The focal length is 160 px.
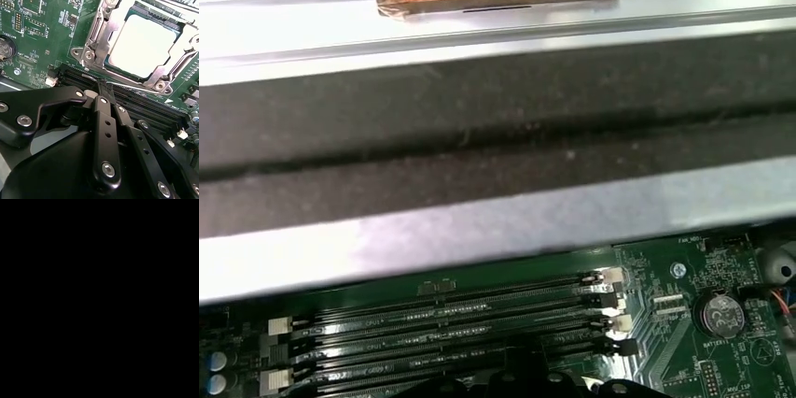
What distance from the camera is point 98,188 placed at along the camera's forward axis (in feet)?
0.204

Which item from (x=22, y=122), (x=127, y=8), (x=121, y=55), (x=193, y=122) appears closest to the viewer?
(x=22, y=122)

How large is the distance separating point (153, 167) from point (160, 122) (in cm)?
11.3

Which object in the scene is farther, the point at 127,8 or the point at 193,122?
the point at 193,122

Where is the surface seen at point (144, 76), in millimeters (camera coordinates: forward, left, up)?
(146, -39, 21)

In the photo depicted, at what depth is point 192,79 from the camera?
151mm

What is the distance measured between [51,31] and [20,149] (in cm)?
10.5

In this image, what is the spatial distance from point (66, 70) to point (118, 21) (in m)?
0.063

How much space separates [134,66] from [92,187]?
0.104m

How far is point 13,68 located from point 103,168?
0.150 metres

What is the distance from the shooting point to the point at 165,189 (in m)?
0.069

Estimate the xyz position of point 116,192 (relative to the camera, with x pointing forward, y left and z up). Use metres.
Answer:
(0.065, -0.007, -0.037)

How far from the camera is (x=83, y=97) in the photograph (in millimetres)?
115

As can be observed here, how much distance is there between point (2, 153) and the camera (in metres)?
0.064

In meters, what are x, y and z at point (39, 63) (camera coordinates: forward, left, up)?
(0.160, 0.060, 0.036)

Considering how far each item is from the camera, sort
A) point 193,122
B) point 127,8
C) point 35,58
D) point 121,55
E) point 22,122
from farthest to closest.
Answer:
point 193,122, point 35,58, point 121,55, point 127,8, point 22,122

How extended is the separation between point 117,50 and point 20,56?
0.313ft

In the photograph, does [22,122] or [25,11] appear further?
[25,11]

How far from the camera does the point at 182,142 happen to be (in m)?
0.208

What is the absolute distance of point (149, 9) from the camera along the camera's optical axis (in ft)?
0.381

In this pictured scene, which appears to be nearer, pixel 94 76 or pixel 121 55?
pixel 121 55

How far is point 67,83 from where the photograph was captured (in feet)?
0.538

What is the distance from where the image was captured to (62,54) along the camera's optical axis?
0.495 feet
